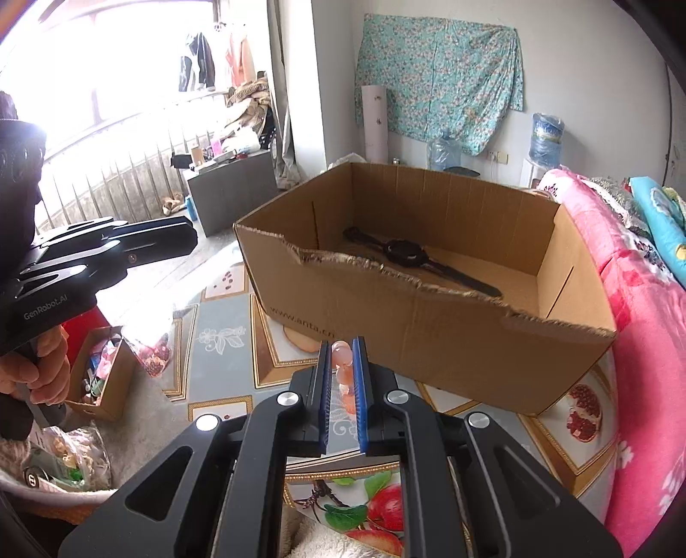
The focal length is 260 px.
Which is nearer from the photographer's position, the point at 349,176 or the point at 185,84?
the point at 349,176

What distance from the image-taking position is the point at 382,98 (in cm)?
164.4

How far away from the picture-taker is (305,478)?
0.14m

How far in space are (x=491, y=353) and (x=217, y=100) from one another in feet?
9.34

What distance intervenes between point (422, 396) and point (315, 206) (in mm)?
224

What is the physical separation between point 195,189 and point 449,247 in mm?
1450

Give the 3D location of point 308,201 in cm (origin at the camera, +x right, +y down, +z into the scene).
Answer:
(-3.5, -8.9, 27.6)

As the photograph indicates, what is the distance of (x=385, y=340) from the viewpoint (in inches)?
7.08

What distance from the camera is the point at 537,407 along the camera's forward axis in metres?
0.15

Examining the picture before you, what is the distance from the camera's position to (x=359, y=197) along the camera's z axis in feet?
1.17

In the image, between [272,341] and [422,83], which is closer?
[272,341]

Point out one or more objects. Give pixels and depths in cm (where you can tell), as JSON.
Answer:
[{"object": "watch", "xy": [403, 251], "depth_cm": 31.7}, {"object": "pink bead bracelet", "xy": [343, 365]}]

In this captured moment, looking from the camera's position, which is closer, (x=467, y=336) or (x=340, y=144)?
(x=467, y=336)

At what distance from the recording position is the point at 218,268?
0.34 meters

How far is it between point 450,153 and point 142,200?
263.0 centimetres

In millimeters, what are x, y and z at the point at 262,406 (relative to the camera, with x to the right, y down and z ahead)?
(-24, 38, 73)

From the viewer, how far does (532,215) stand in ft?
0.82

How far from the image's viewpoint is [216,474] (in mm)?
51
